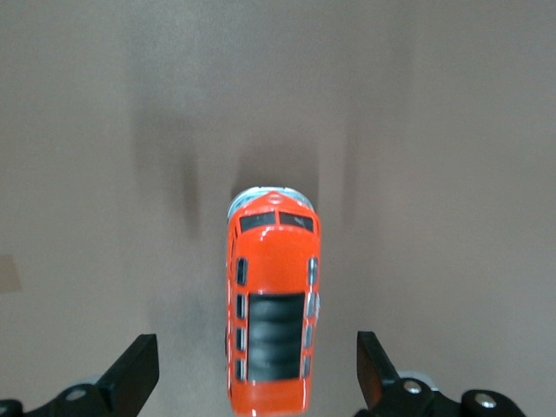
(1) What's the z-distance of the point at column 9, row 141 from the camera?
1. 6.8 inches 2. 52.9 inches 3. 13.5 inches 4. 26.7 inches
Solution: 1. 6.8 inches
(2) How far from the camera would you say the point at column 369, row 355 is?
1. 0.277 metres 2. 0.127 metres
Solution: 2. 0.127 metres
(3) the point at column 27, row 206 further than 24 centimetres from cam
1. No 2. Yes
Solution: 1. No
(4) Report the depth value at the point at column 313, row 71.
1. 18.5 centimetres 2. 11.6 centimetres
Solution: 1. 18.5 centimetres
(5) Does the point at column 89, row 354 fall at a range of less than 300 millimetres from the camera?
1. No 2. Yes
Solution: 2. Yes
